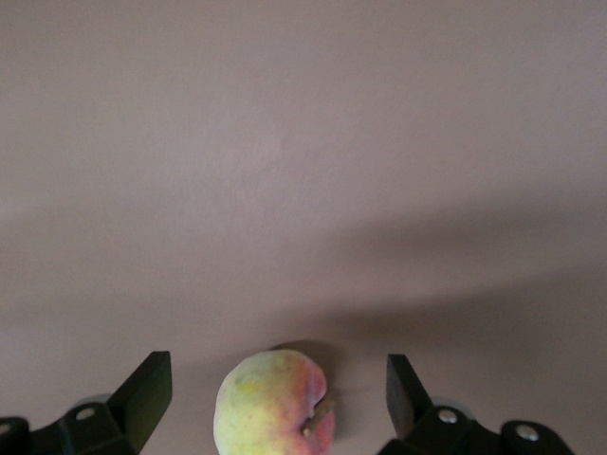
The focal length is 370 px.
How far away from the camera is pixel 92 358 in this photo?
293 millimetres

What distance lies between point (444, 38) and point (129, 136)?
228mm

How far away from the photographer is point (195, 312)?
0.275 m

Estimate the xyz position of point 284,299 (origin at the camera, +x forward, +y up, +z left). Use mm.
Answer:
(263, -50, 16)

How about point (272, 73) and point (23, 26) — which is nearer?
point (272, 73)

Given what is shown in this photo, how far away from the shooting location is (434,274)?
24.4cm

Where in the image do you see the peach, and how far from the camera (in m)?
(273, 403), 0.203 m

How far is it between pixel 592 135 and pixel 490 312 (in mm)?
125

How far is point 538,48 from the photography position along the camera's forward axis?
222 mm

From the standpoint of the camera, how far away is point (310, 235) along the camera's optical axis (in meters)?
0.255

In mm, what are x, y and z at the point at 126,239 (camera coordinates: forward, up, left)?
(278, -8, 137)

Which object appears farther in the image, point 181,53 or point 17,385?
point 17,385

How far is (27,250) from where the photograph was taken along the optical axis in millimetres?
294

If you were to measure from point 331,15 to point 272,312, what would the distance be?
206mm

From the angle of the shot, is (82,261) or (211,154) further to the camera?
(82,261)

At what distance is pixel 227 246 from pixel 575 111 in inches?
9.48

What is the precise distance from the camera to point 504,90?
8.93 inches

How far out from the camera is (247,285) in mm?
266
